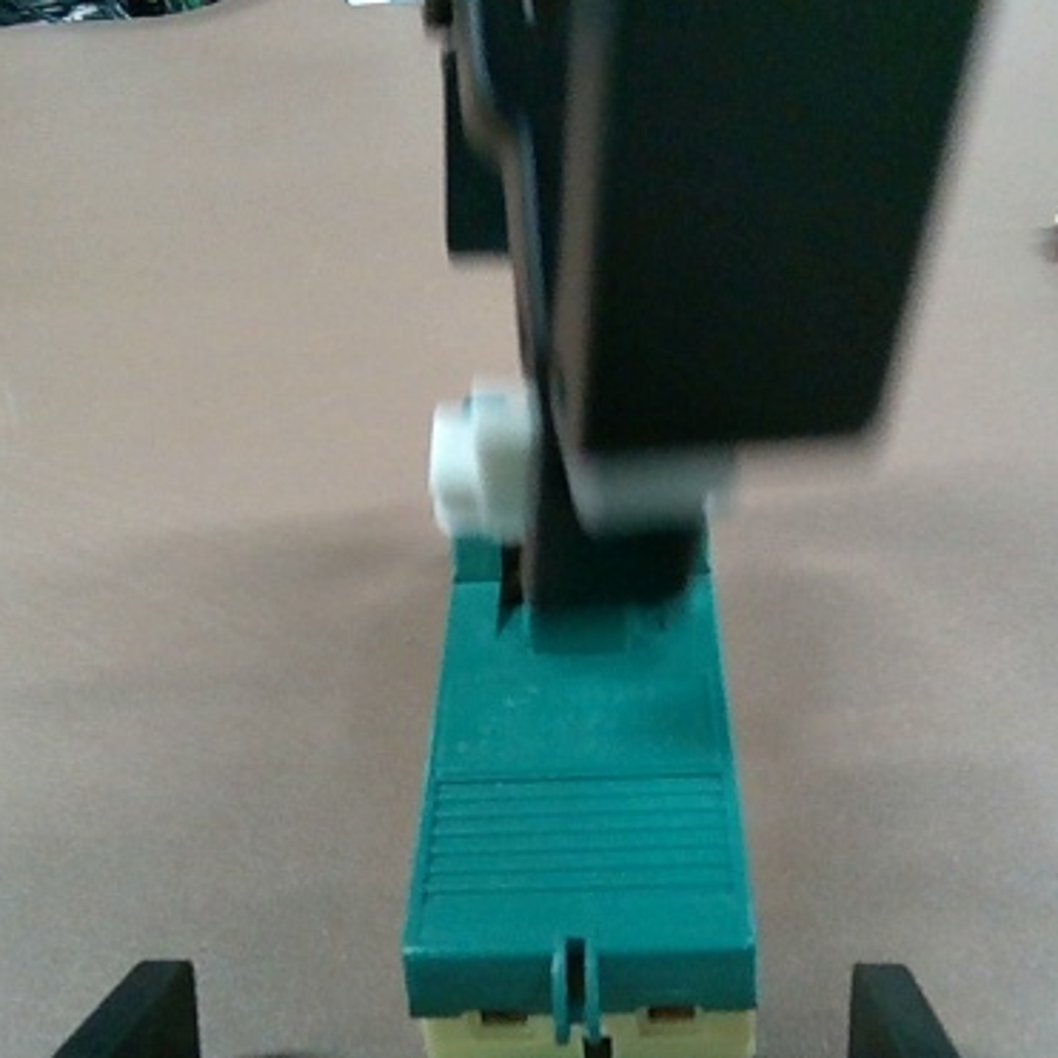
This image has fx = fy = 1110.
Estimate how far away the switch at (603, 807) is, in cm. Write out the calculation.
True size: about 4.2 cm
Opposite edges: (420, 807), (740, 807)
Apparent size = 740 - 420 = 320 px
Depth = focal length * true size / apparent size = 1110 * 4.2 / 320 = 14.6 cm
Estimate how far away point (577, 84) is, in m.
0.093
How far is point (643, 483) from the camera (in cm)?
11.7
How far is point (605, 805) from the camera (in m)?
0.146
